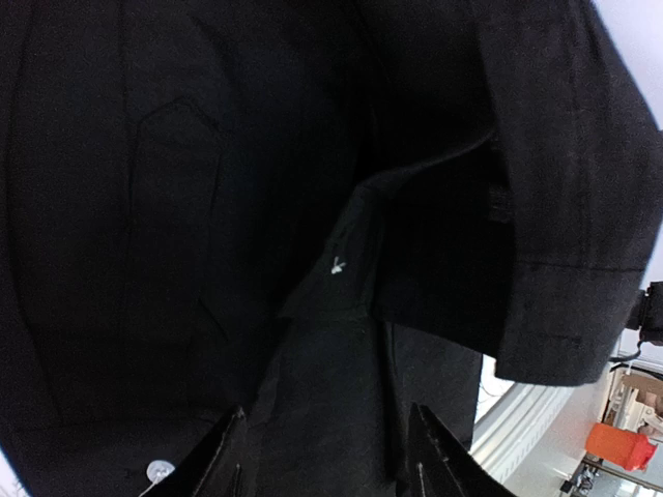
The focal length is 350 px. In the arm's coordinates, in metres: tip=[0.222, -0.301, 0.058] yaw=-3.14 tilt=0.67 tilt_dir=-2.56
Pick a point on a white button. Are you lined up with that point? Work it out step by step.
White button: pixel (157, 470)
Going straight down, the gripper lands at: (274, 374)
Error right in the image ≈ -0.051 m
Error up in the image ≈ -0.031 m
Image right, in the arm's axes = (cos(yaw), sin(yaw)) = (cos(-3.14), sin(-3.14)) = (-1.000, -0.002)
Image up, in the arm's axes = (-sin(yaw), cos(yaw)) = (0.002, -1.000)
Move = error right * image right + error up * image up = -0.051 * (-1.000, -0.002) + (-0.031) * (0.002, -1.000) = (0.051, 0.031) m
New position = tip + move = (0.222, -0.301) + (0.051, 0.031) = (0.273, -0.270) m
Length of the move = sqrt(0.051^2 + 0.031^2) = 0.060 m
Lined up (within 0.02 m)? 0.060 >= 0.02, so no
